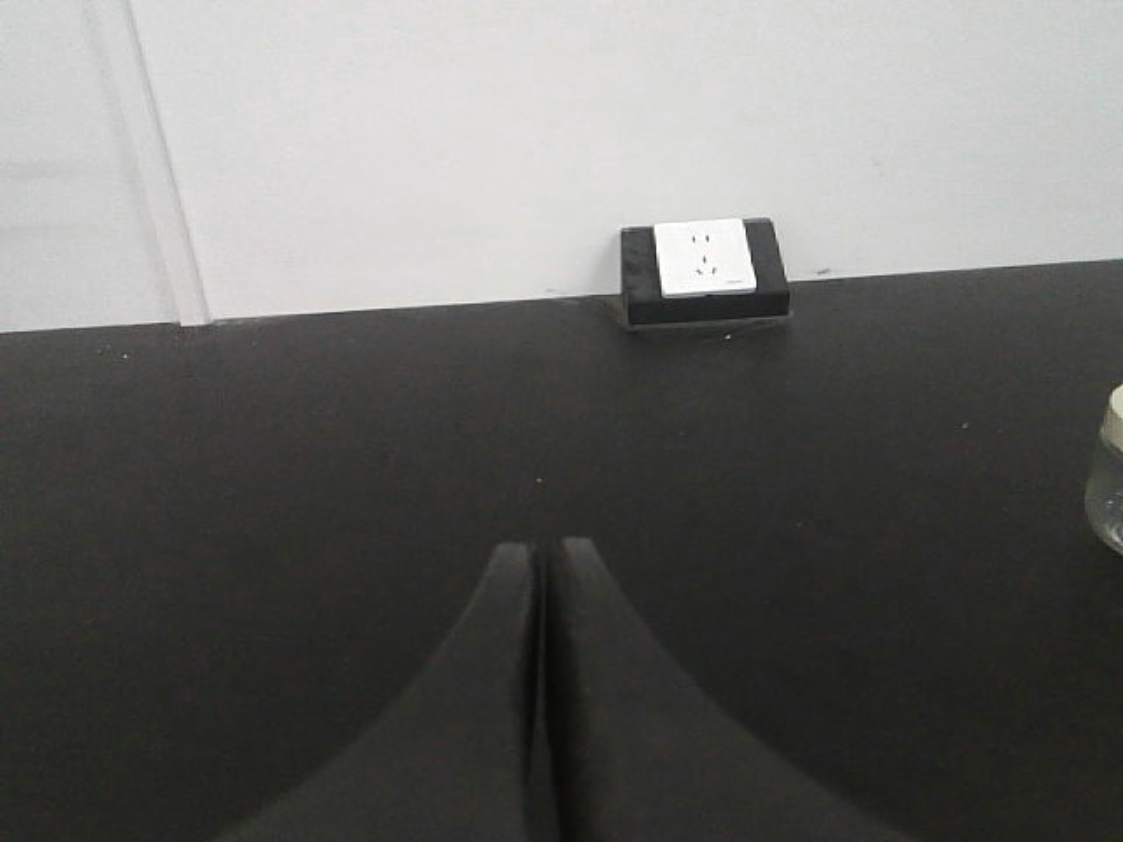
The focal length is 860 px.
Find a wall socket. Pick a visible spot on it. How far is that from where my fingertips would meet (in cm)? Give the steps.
Where the fingertips would meet: pixel (543, 596), depth ≈ 12.0 cm
Wall socket: pixel (704, 255), depth ≈ 80.5 cm
Ahead = object depth - fingertip depth = 80.5 - 12.0 = 68.5 cm
Right of the fingertips ≈ 15.2 cm
Down from the fingertips ≈ -14.8 cm
Straight-line distance = sqrt(ahead^2 + right^2 + down^2) = sqrt(68.5^2 + 15.2^2 + (-14.8)^2) = 71.7 cm
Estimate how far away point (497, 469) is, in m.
0.581
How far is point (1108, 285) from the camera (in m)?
0.801
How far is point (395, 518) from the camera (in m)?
0.536
